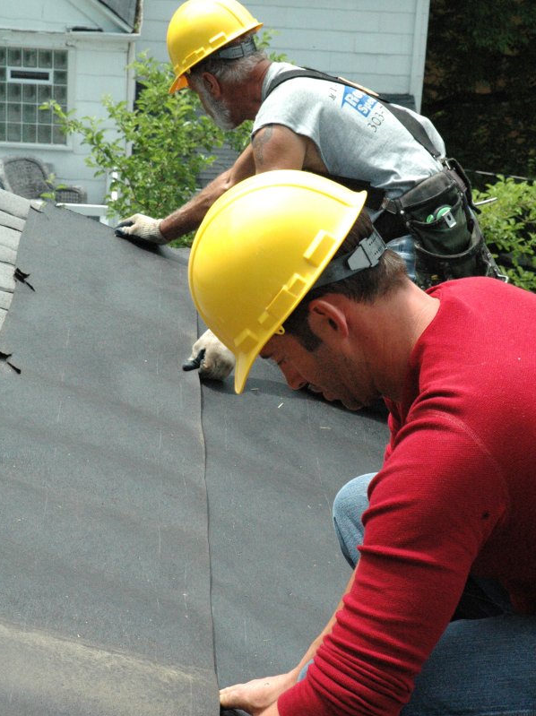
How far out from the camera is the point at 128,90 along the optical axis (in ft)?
44.5

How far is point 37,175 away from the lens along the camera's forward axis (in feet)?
43.0

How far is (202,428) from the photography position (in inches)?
131

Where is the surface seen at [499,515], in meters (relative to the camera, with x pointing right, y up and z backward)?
(0.42, -0.29, -1.79)

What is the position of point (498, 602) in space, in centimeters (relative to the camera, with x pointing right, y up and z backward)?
(57, -60, -241)

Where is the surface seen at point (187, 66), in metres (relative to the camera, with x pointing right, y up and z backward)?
(-0.36, 1.31, -4.40)

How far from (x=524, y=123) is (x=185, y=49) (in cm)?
1678

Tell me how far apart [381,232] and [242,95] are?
889 mm

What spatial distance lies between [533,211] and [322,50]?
9.10 meters

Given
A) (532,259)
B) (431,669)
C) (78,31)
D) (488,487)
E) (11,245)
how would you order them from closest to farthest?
1. (488,487)
2. (431,669)
3. (11,245)
4. (532,259)
5. (78,31)

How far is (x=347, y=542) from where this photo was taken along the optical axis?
2.69 m

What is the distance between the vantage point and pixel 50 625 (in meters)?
2.11

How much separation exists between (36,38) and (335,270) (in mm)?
12836

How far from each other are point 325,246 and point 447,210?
6.88 feet

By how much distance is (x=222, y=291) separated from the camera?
7.01ft

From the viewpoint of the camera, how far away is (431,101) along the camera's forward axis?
65.1 feet

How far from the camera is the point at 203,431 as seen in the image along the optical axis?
130 inches

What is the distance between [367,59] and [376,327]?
14158 millimetres

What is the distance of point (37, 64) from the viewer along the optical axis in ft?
45.7

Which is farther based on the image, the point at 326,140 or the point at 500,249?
the point at 500,249

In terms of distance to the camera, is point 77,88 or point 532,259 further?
point 77,88

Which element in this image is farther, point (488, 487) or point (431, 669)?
point (431, 669)

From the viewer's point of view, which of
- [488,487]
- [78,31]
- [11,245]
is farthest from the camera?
[78,31]
